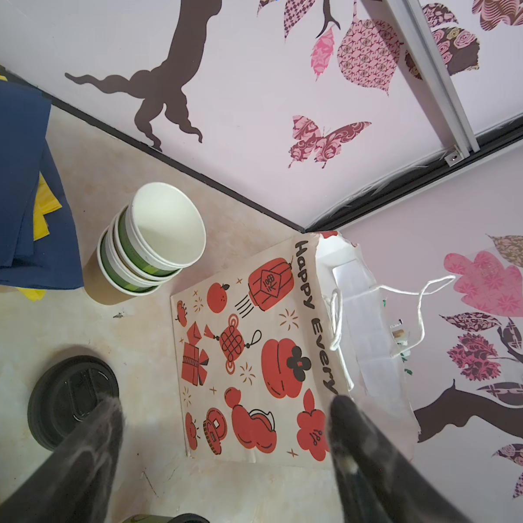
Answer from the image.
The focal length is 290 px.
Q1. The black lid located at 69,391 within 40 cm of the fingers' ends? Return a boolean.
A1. true

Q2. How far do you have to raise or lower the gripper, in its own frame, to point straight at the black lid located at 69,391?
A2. down 17.2 cm

